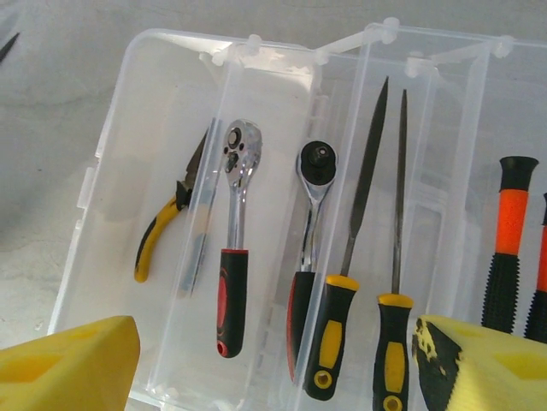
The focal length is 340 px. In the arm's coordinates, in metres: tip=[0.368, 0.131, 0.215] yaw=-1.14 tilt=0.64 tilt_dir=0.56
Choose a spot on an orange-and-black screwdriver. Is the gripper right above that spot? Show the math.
Orange-and-black screwdriver: at (502, 286)
Going straight down, the gripper lands at: (292, 296)
Offset right in the picture ~ 0.102 m
Offset up in the picture ~ 0.007 m
Picture right, in the arm's axes = (cos(yaw), sin(yaw)) = (cos(-1.14), sin(-1.14)) = (0.418, -0.909)
Picture up, in the arm's axes = (-sin(yaw), cos(yaw)) = (0.909, 0.418)
Move = offset right * picture right + offset up * picture up = 0.102 * (0.418, -0.909) + 0.007 * (0.909, 0.418) = (0.049, -0.090) m
New position = tip + move = (0.368, 0.131) + (0.049, -0.090) = (0.417, 0.041) m
Distance to move = sqrt(0.049**2 + (-0.090)**2) = 0.102 m
Lined up (within 0.02 m)? 0.102 >= 0.02, so no
